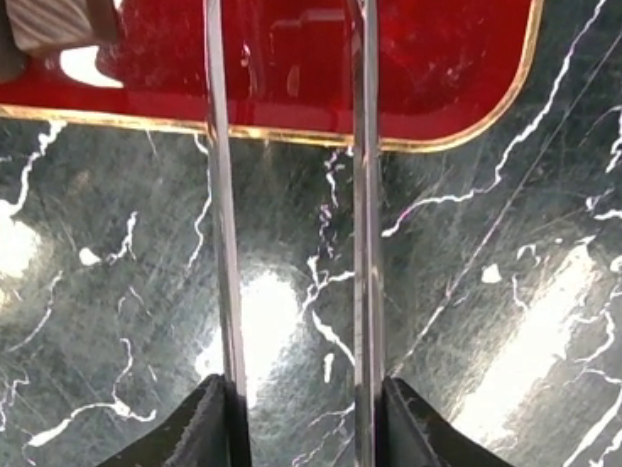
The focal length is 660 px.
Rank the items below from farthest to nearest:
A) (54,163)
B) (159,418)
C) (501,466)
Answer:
(159,418), (54,163), (501,466)

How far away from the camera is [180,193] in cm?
21.8

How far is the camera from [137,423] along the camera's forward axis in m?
0.238

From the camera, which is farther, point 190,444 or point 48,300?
point 48,300

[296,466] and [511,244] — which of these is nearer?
[511,244]

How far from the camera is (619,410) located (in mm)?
236

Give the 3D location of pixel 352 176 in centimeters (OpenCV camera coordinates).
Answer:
(1.3, -1.8, 21.5)

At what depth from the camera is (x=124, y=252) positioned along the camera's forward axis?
0.222m

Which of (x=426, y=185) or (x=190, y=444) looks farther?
(x=426, y=185)

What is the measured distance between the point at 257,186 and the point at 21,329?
9.8 cm

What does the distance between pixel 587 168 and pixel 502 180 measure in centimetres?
2.7

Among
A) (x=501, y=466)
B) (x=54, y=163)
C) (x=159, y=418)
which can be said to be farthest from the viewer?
(x=159, y=418)

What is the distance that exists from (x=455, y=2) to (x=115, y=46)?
0.331ft

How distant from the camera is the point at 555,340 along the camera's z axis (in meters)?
0.229

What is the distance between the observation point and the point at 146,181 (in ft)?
0.711

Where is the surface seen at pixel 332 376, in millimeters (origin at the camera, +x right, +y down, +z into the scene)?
(8, 51, 233)

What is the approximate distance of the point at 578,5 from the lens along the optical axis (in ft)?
0.667

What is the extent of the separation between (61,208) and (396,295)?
4.52 inches

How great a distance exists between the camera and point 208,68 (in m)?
0.204

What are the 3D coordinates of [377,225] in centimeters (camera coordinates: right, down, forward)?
(2.2, -0.2, 21.8)

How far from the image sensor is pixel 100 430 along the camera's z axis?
0.239 m

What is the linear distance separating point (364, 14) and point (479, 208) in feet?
0.231
